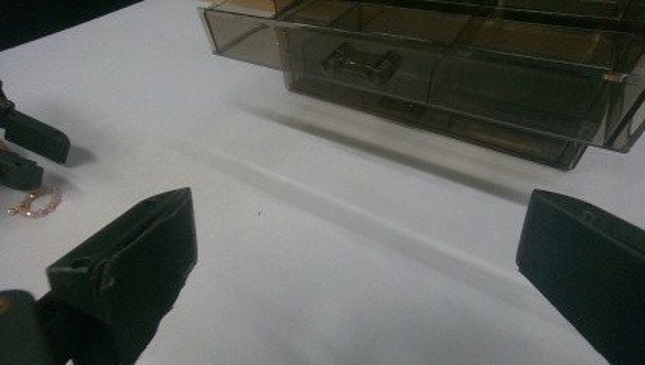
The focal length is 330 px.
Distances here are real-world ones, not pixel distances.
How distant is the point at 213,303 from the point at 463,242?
0.136m

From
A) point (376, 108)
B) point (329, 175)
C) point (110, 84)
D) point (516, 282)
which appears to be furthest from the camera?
point (110, 84)

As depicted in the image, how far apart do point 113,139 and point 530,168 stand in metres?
0.321

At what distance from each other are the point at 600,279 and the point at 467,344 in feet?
0.310

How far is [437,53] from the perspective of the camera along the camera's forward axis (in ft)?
0.473

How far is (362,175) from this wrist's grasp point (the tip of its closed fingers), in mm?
114

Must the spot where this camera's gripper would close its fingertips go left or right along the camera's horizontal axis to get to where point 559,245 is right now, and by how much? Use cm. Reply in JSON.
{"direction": "right", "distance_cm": 4.5}

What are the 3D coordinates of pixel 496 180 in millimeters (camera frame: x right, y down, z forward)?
(112, -1, 212)

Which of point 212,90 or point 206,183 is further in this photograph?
point 212,90

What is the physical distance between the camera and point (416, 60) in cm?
15.1

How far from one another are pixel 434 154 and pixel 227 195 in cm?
14.6

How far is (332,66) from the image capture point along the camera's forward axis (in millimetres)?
168

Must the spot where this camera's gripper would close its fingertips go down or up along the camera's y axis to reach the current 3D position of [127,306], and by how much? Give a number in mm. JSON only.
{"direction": "down", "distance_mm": 16}

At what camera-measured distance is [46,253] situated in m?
0.197

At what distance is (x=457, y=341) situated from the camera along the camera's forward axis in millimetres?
146

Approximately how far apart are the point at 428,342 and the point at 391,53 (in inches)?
5.23

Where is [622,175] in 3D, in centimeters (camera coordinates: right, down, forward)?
(18.9, -0.4, 20.6)

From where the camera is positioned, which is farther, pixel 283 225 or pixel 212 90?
pixel 212 90

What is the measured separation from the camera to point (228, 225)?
7.96 inches

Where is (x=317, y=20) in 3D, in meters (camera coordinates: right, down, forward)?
(-0.004, -0.123, 0.250)

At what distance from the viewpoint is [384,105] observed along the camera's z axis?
26.2 centimetres

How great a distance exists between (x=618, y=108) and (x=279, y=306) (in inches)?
6.42

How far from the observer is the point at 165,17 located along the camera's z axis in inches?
19.56

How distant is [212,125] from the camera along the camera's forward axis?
28.2cm

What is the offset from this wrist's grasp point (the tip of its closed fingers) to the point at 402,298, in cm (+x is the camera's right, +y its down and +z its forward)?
(3.0, 5.0, 4.9)

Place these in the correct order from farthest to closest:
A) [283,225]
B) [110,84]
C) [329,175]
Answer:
[110,84]
[329,175]
[283,225]

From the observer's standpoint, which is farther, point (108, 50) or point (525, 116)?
point (108, 50)
